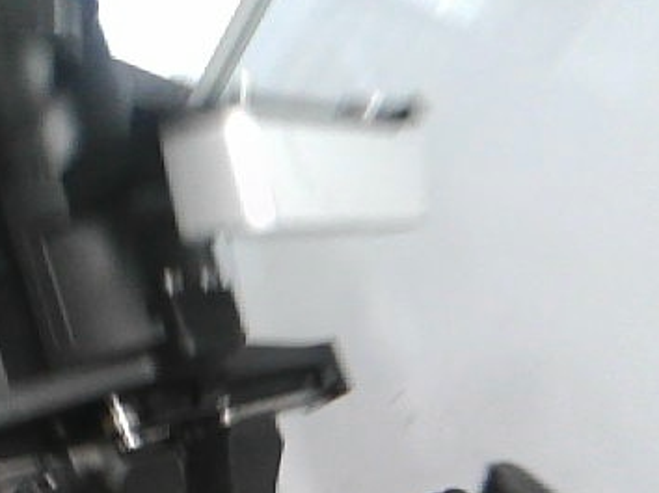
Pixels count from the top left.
Query: Depth estimate for point (125, 242), please.
Result: 0.270 m
Query: Say the depth of point (620, 19).
Result: 0.483 m
Query: Does point (134, 77) appear closer to the camera than point (438, 438) in this picture? Answer yes or no.
Result: Yes
Query: How far back from the lens is point (272, 6)?
Result: 0.908 m
Query: Estimate the distance from the camera to point (116, 449).
Result: 0.248 m
